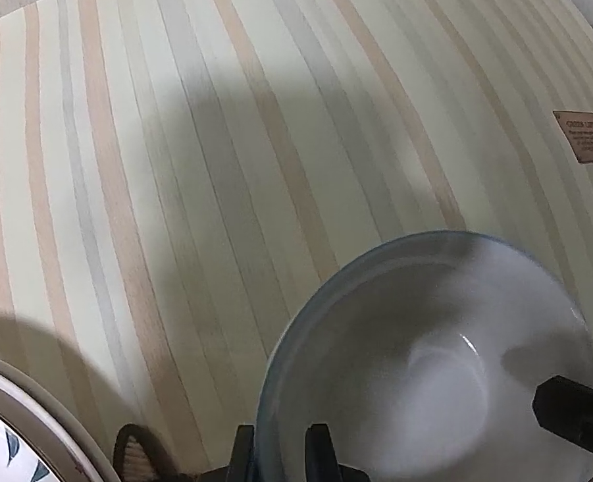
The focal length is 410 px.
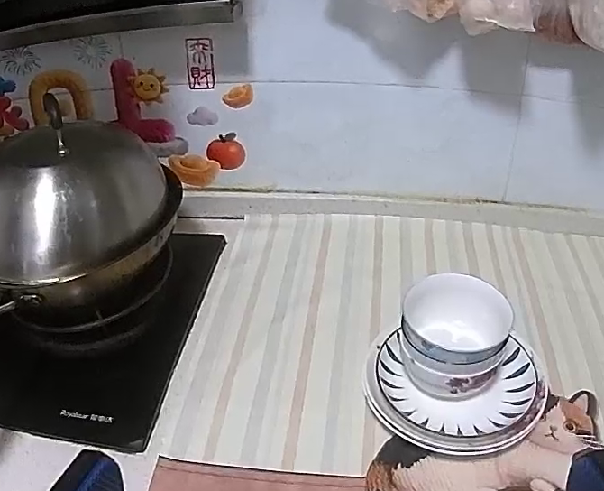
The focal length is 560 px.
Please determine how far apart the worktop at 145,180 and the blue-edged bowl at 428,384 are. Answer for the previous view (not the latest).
16.8cm.
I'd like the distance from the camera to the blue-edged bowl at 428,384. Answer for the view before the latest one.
14.4cm.
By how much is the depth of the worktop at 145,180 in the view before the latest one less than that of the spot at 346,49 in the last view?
52.1cm.
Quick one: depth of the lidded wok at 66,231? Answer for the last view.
55.6cm.
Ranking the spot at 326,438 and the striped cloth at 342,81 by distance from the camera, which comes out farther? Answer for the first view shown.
The striped cloth at 342,81.
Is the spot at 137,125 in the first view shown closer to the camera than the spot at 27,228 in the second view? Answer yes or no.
Yes.
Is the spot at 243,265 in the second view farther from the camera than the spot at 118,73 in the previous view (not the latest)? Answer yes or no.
Yes.
